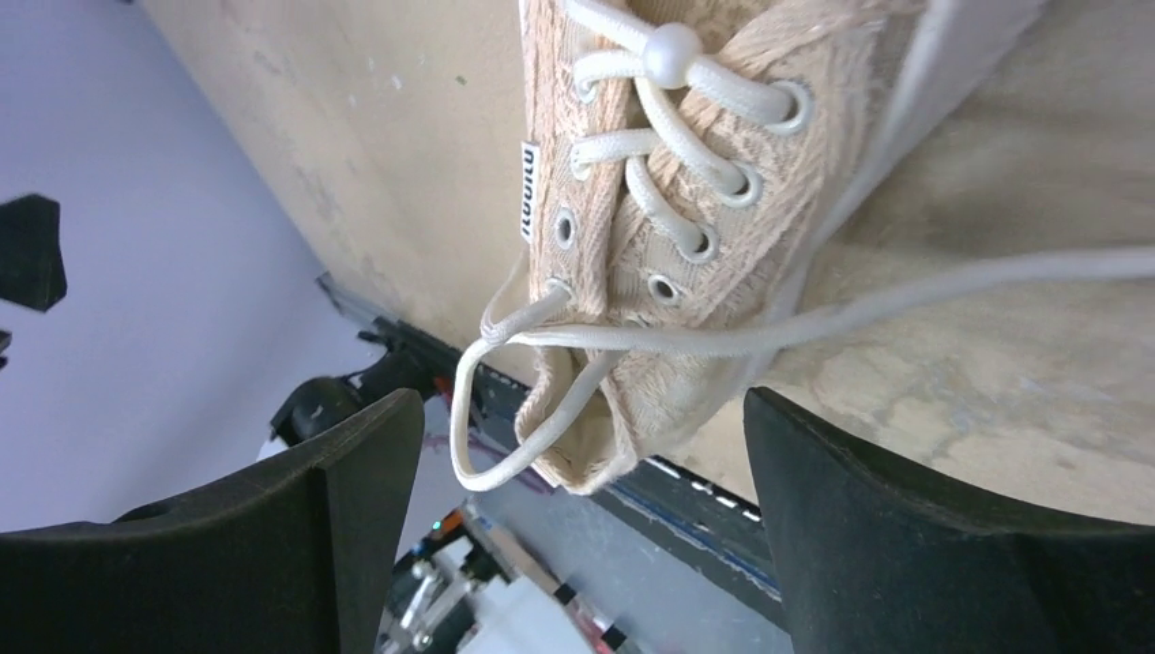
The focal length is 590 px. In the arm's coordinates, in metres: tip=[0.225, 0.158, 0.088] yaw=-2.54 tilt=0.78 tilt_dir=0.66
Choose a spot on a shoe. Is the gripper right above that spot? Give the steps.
Shoe: at (723, 123)
Spot straight below the gripper: (597, 383)
Offset right in the picture ≈ 0.008 m
Offset up in the picture ≈ 0.071 m
Picture right, in the arm's axes = (cos(yaw), sin(yaw)) = (cos(-2.54), sin(-2.54)) = (-0.824, -0.566)
Picture up, in the arm's axes = (-sin(yaw), cos(yaw)) = (0.566, -0.824)
Move = offset right × picture right + offset up × picture up = 0.008 × (-0.824, -0.566) + 0.071 × (0.566, -0.824) = (0.034, -0.063) m
Goal = tip + move = (0.225, 0.158) + (0.034, -0.063) = (0.259, 0.095) m
Distance to move = √(0.034² + (-0.063)²) = 0.072 m
Lined up (within 0.02 m)? 0.072 ≥ 0.02, so no
